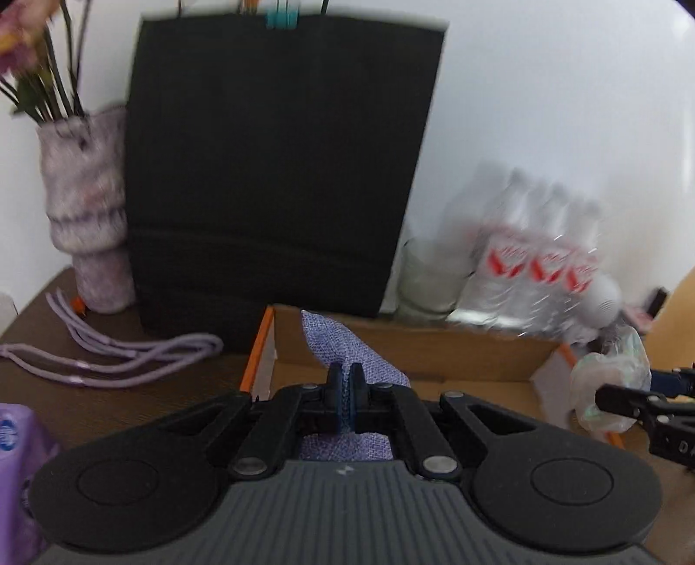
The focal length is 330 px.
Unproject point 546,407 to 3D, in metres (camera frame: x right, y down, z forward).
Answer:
(0.229, 0.132, 0.304)

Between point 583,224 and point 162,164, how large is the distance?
18.26 inches

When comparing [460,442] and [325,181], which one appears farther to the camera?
[325,181]

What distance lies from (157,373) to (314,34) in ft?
1.039

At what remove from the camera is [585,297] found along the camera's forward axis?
0.361 meters

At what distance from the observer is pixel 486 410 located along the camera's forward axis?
84 millimetres

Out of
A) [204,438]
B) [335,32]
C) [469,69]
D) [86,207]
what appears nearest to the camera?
[204,438]

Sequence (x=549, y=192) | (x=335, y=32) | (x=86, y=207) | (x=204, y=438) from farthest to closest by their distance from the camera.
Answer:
(x=549, y=192) > (x=86, y=207) > (x=335, y=32) > (x=204, y=438)

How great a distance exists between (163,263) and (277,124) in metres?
0.168

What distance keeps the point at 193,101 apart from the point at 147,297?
0.199 metres

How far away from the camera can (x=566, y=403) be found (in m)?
0.273

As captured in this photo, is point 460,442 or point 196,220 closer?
point 460,442

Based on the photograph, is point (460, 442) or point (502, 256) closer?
point (460, 442)

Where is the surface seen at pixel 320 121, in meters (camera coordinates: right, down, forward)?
(-0.018, -0.121, 0.210)

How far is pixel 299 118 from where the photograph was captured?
209mm

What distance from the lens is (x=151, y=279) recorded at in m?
0.282

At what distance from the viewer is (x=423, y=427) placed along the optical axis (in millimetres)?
76

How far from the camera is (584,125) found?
0.914 ft

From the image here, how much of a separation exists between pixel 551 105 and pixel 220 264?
0.397 meters

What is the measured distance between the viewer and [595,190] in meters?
0.323

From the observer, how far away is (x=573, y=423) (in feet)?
0.849

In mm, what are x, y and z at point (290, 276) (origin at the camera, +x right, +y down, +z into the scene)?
(-48, -13, 278)

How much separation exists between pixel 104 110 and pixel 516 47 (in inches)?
16.62
